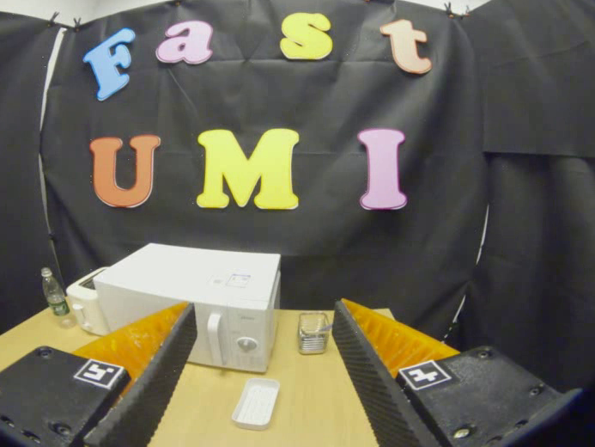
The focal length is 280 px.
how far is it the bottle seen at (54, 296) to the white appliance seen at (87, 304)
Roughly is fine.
13 cm

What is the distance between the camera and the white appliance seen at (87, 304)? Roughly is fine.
52 cm

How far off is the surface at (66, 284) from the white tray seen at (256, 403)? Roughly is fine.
115 cm

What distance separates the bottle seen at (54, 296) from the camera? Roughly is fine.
51 cm

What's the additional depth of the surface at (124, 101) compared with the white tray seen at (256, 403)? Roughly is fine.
35 cm

